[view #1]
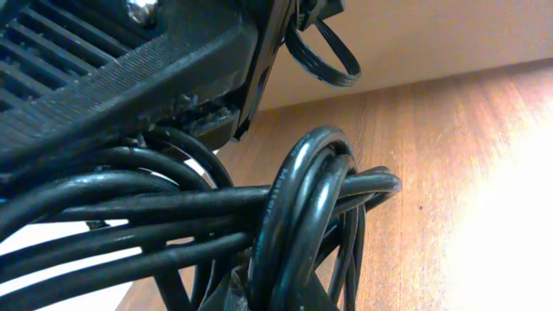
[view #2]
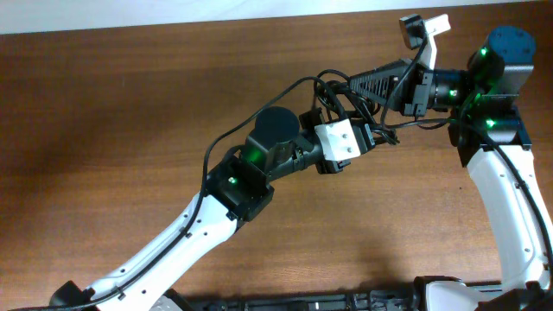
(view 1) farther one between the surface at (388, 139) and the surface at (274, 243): the surface at (388, 139)
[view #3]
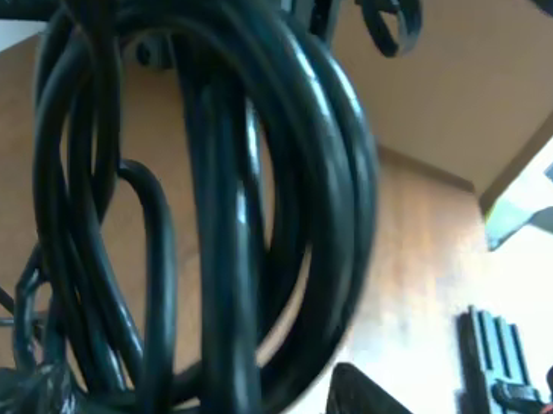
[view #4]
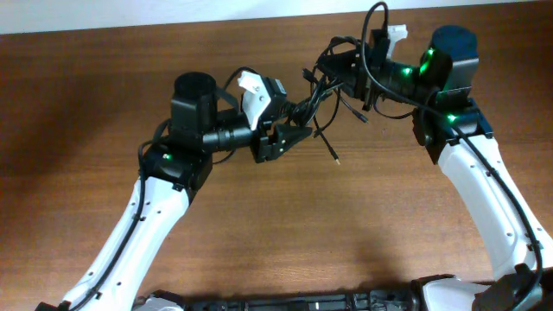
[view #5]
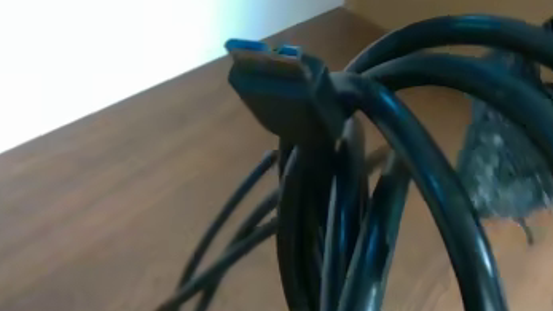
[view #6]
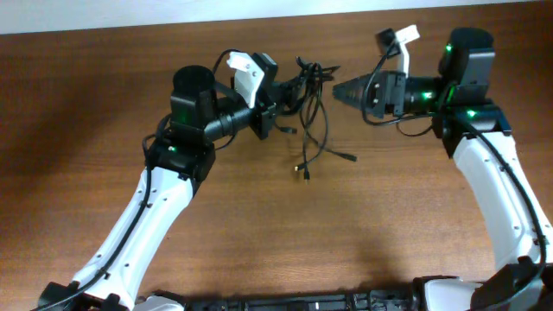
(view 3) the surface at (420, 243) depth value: 71.2 cm
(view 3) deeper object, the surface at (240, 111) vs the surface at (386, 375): the surface at (386, 375)
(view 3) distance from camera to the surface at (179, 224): 57.3 cm
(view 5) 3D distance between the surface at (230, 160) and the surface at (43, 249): 20.4 cm
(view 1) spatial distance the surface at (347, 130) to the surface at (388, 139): 10.6 cm
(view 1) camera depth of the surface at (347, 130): 67.2 cm
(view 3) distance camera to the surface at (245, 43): 8.1 cm
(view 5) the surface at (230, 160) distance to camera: 58.6 cm
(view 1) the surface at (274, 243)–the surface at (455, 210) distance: 44.6 cm
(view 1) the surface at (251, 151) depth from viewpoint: 77.0 cm
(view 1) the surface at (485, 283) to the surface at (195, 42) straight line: 42.4 cm
